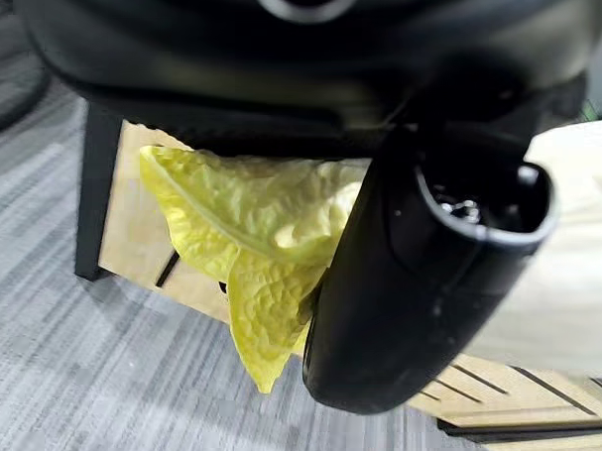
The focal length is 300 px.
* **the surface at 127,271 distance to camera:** 58.4 cm
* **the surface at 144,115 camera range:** 6.4 cm
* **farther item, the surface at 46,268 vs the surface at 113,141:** the surface at 46,268
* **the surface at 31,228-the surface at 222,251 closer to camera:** the surface at 222,251
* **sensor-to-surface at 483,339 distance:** 8.4 cm
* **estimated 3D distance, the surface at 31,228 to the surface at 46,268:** 9.5 cm
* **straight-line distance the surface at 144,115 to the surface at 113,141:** 33.8 cm
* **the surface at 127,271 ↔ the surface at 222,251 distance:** 58.3 cm
